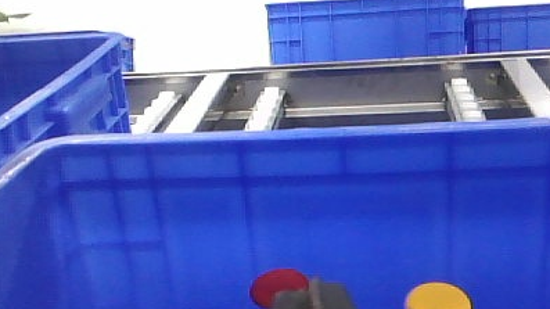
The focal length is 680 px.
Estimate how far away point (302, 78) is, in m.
1.14
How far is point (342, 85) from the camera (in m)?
1.14
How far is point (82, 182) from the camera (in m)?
0.48
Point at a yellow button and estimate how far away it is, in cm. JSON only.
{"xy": [438, 306], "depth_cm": 40.4}
